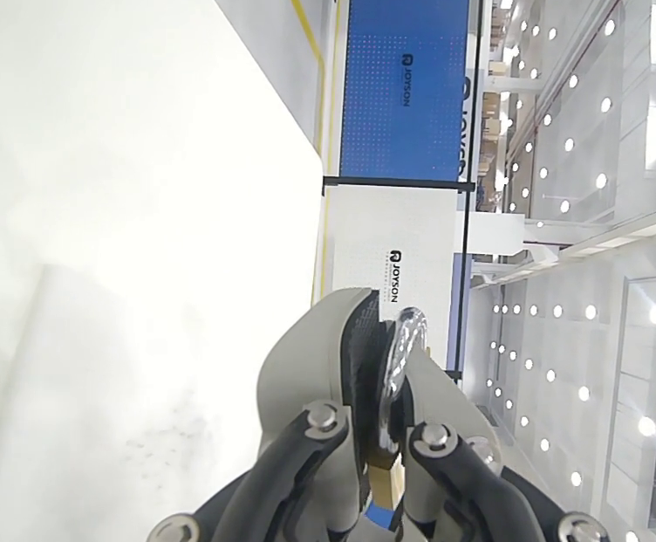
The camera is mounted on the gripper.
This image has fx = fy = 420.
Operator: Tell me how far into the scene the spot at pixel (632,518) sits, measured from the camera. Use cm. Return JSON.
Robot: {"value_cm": 465.0}
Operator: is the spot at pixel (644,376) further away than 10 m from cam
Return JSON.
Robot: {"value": false}
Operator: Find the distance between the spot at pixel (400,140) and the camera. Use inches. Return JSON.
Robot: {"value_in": 126.0}
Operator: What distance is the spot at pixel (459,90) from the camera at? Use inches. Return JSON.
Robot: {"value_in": 122.6}
